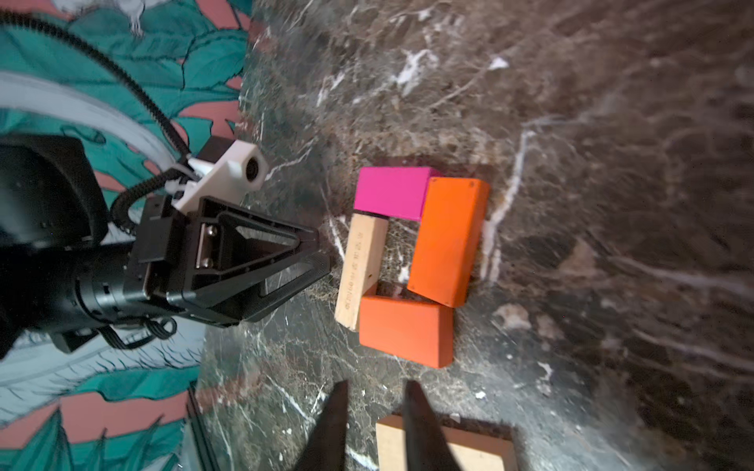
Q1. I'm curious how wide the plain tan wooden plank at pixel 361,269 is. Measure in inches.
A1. 1.1

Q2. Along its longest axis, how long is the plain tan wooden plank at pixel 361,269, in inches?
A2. 2.9

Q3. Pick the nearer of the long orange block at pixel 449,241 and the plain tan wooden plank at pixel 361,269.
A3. long orange block

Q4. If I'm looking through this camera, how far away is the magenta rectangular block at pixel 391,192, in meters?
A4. 0.166

